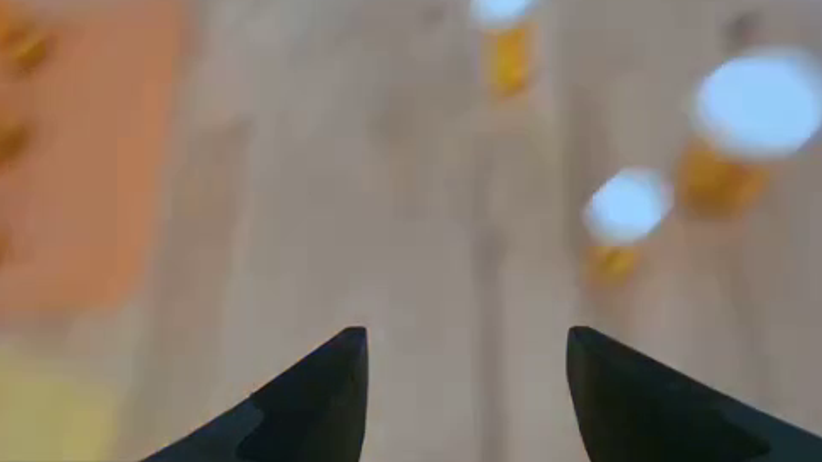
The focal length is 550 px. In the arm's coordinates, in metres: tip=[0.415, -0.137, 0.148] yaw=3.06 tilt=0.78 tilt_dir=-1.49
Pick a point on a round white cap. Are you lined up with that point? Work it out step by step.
Round white cap: at (501, 5)
Going straight down, the gripper lands at: (500, 435)
Gap right in the image ≈ 0.015 m
Gap up in the image ≈ 0.186 m
Image right, in the arm's axes = (cos(yaw), sin(yaw)) = (cos(3.06), sin(3.06)) = (-0.997, 0.082)
Image up, in the arm's axes = (-sin(yaw), cos(yaw)) = (-0.082, -0.997)
Move = gap right × image right + gap up × image up = 0.015 × (-0.997, 0.082) + 0.186 × (-0.082, -0.997) = (-0.030, -0.184) m
Goal = tip + move = (0.415, -0.137) + (-0.030, -0.184) = (0.385, -0.321) m
Length of the move = √((-0.030)² + (-0.184)²) = 0.186 m
Lined up (within 0.02 m)? 0.186 ≥ 0.02, so no
